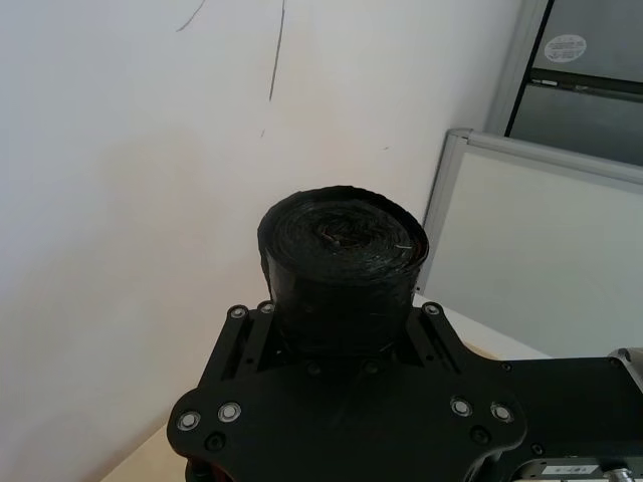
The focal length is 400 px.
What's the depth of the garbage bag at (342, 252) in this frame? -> Roughly 11.6 cm.
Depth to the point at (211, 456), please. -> Roughly 9.8 cm.
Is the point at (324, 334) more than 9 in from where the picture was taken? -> No.
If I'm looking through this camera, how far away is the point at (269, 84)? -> Roughly 27.1 cm.
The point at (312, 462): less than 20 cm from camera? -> Yes.
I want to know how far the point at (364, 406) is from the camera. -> Roughly 11.0 cm.
